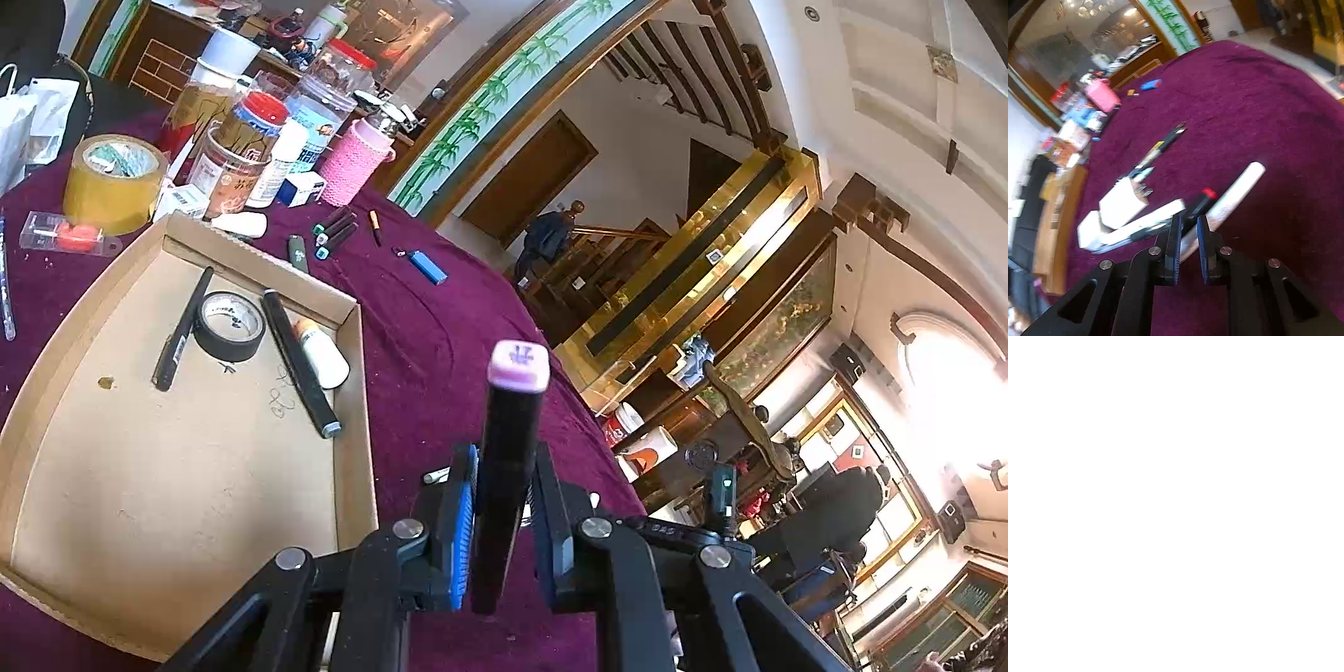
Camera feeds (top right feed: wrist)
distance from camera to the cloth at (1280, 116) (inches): 6
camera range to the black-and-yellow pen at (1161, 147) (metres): 0.23
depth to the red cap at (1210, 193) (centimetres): 14
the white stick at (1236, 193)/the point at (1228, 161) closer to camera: white stick at (1236, 193)
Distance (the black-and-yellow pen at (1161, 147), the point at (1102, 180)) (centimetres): 15
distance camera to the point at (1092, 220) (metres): 0.21
